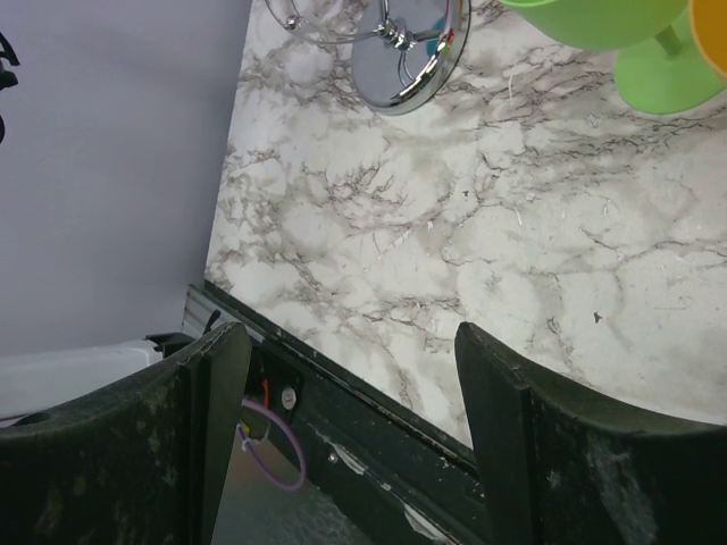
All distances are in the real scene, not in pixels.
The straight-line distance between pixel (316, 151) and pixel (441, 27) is 0.223 m.
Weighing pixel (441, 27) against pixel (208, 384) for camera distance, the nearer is pixel (208, 384).
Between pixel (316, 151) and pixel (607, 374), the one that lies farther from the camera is pixel (316, 151).
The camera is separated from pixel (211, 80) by 0.766 m.
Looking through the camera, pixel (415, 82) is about 0.423 m away.
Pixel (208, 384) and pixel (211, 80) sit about 0.785 m from each other.
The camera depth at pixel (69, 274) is 0.703 m.
